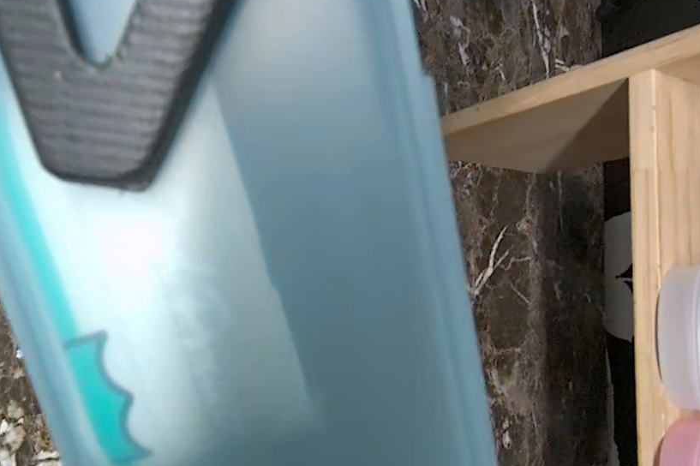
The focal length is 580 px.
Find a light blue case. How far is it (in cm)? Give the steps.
Location: (239, 312)
Edges: (46, 417), (468, 305)
Size in the image = sqrt((468 - 46)^2 + (417 - 305)^2) = 437 px
Real size: about 7.3 cm
Distance = focal length * real size / size in the image = 580 * 7.3 / 437 = 9.7 cm
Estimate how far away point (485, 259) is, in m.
0.561
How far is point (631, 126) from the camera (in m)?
0.330
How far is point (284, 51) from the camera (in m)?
0.088
